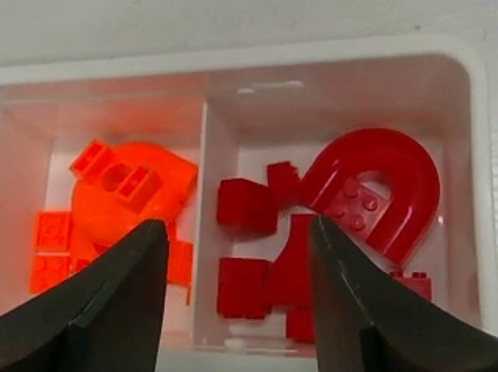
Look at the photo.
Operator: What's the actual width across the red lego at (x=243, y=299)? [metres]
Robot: 0.017 metres
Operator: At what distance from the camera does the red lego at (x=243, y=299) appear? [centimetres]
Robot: 21.8 centimetres
